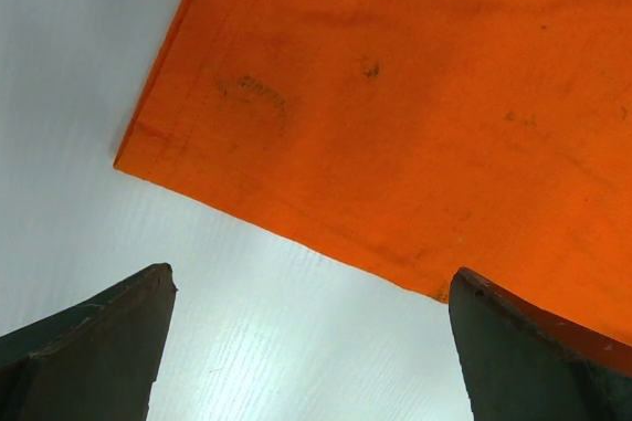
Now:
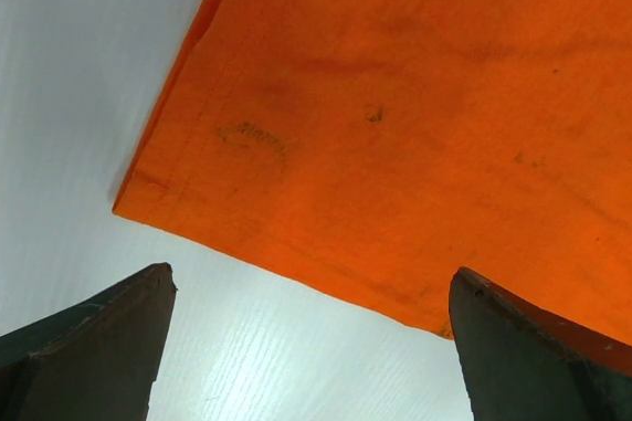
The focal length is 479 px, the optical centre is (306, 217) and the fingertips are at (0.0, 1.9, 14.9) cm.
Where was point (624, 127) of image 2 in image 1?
[610, 86]
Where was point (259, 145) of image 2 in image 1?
[259, 99]
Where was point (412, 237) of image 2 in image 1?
[409, 196]
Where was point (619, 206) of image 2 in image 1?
[605, 166]
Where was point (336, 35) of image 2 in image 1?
out of view
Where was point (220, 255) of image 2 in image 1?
[220, 214]
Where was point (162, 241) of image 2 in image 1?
[163, 198]
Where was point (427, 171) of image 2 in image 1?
[422, 129]
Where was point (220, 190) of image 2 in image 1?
[221, 146]
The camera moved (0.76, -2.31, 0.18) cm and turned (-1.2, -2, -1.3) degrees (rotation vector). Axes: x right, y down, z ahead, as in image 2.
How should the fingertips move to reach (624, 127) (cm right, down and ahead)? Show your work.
Match in image 1: (610, 86)
Lens distortion: small
With the camera's turn undone = (610, 86) rotated by (1.2, 2, 1.3) degrees = (639, 79)
Shift in y = 79 - 127 = -48 px
Pixels from centre = 79 - 217 = -138 px
Depth = (focal length * move down - pixels from centre * move ahead) / shift = (479 * (-2.31) - (-138) * 0.18) / (-48) = (-1106.49 - (-24.84)) / (-48) = -1081.65 / (-48) = 22.5 cm
Right of the camera: about 15.2 cm
Down from the camera: about -4.3 cm
Offset = (right, down, depth) - fingertips = (15.2, -4.3, 22.5) - (0.0, 1.9, 14.9) = (15.2, -6.2, 7.6) cm
Between the fingers? no
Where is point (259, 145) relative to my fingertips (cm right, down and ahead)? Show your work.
Match in image 1: (259, 99)
Lens distortion: small
With the camera's turn undone = (259, 99) rotated by (1.2, 2, 1.3) degrees = (278, 88)
Shift in y = 88 - 145 = -57 px
Pixels from centre = 88 - 217 = -129 px
Depth = (focal length * move down - pixels from centre * move ahead) / shift = (479 * (-2.31) - (-129) * 0.18) / (-57) = (-1106.49 - (-23.22)) / (-57) = -1083.27 / (-57) = 19.0 cm
Right of the camera = (x - centre x) * depth / focal length = (259 - 306) * 19.0 / 479 = -1.9 cm
Down from the camera = (y - centre y) * depth / focal length = (145 - 217) * 19.0 / 479 = -2.9 cm
Offset = (right, down, depth) - fingertips = (-1.9, -2.9, 19.0) - (0.0, 1.9, 14.9) = (-1.9, -4.8, 4.1) cm
Between the fingers? no
